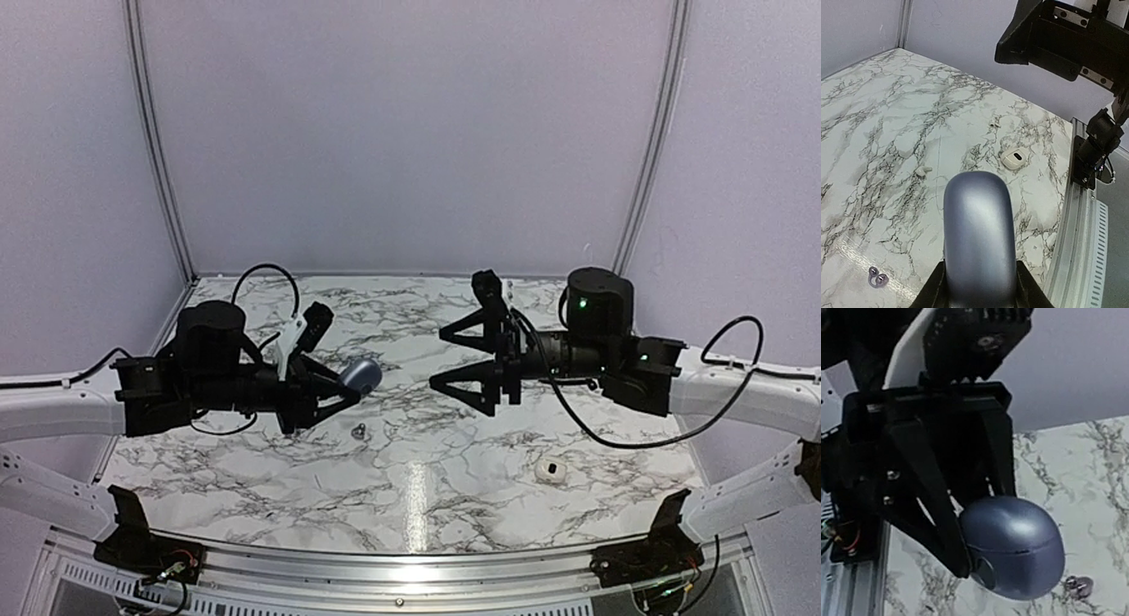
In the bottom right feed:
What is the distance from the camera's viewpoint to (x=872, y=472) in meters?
0.228

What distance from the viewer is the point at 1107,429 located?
690 millimetres

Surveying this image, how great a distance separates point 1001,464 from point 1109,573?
28.1 centimetres

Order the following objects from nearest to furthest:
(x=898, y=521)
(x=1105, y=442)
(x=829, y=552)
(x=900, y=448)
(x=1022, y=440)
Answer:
(x=900, y=448) → (x=898, y=521) → (x=829, y=552) → (x=1105, y=442) → (x=1022, y=440)

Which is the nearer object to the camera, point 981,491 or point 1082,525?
point 981,491

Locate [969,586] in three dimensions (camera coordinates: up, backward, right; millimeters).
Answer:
(-140, -461, -8)

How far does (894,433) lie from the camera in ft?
0.660

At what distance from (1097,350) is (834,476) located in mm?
501

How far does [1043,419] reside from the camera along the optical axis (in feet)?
2.572

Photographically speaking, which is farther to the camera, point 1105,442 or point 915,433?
point 1105,442

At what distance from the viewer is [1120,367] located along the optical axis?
0.742m

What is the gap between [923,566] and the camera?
49.9cm

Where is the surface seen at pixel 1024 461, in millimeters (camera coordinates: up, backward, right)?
(1, -651, 77)

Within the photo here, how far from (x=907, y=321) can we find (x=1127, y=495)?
0.405m

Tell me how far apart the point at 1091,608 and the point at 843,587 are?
11.78 inches

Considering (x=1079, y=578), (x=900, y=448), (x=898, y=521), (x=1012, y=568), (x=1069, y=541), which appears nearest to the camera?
(x=1012, y=568)

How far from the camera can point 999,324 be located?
16.5 cm

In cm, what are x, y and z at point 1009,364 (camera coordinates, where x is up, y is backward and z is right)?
(17.2, -72.3, 5.9)

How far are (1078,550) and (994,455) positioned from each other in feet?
0.975

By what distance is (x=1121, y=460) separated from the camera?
0.613 metres

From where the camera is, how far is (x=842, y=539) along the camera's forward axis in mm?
543

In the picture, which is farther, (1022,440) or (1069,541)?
(1022,440)

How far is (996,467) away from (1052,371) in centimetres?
55.2
